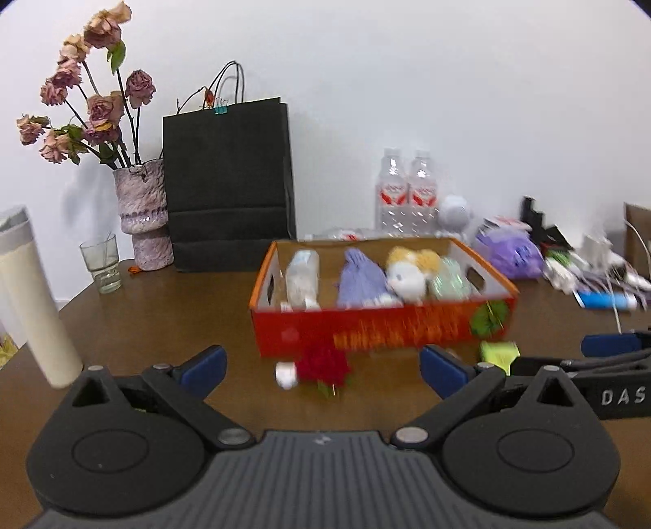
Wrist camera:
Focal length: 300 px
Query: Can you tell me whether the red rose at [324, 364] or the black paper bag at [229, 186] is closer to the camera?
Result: It looks like the red rose is nearer.
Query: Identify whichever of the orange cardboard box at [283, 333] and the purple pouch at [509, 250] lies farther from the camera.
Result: I'd go with the purple pouch.
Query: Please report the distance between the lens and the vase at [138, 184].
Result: I'd say 52.0 centimetres.
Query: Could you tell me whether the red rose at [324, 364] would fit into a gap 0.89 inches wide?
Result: no
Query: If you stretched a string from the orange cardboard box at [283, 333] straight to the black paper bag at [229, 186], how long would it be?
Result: That's roughly 33.1 centimetres.
